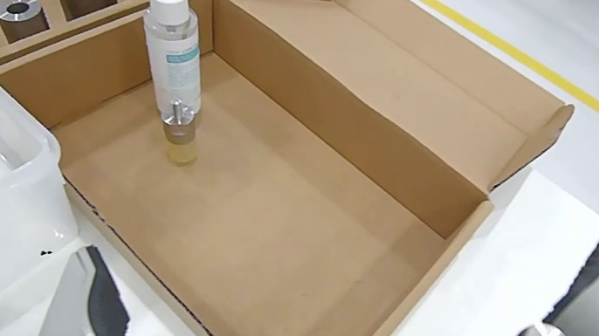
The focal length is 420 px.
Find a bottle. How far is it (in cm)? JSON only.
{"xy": [171, 26], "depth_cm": 30.9}
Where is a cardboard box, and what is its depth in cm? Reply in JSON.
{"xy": [358, 135], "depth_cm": 38.3}
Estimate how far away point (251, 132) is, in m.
0.399
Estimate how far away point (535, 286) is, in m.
0.378
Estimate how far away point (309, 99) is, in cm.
39.8
